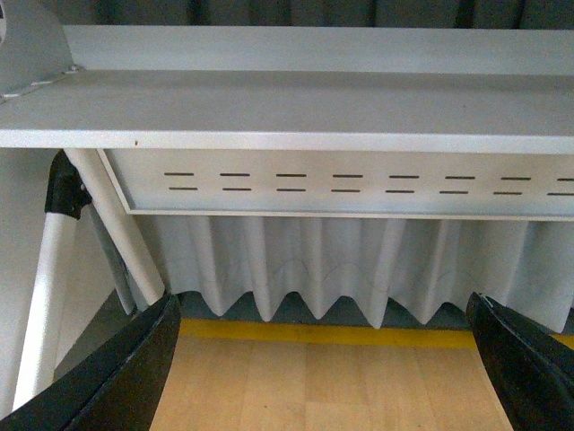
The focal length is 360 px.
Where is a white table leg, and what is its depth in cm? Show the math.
Location: (117, 225)
Endpoints: (106, 228), (130, 215)
Size in pixels = √((130 − 106)² + (228 − 215)²) = 27 px
Actual size ≈ 4.1 cm
Depth = focal length × actual size / size in pixels = 360 × 4.1 / 27 = 54.7 cm
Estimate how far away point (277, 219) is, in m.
0.72
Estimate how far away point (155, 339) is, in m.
0.08
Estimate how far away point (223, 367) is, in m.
0.71
